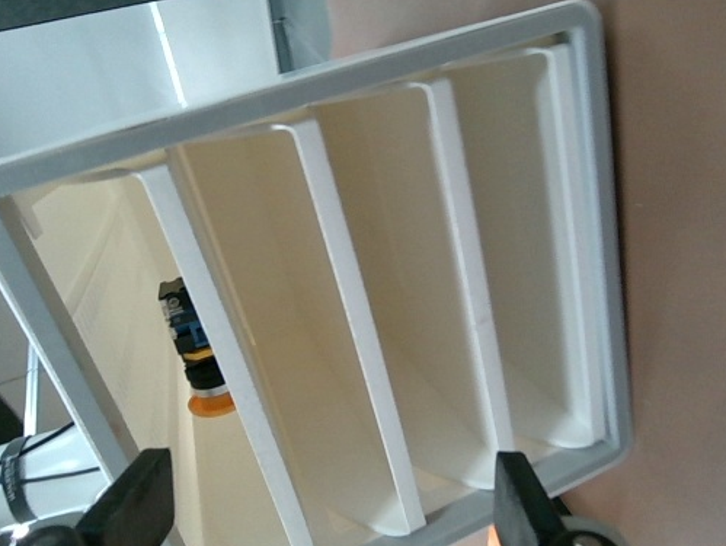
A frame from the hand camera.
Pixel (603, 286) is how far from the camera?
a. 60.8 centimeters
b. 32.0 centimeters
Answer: b
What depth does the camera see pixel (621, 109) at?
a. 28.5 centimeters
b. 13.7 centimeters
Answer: a
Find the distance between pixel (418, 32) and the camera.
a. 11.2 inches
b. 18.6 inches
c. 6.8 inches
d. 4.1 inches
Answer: b
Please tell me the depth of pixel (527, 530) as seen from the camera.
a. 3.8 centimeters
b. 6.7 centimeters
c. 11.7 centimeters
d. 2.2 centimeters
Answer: c
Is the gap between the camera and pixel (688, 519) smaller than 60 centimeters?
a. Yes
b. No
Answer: a
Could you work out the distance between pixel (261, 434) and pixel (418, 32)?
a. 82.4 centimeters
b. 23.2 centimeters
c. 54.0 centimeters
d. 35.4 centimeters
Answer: d
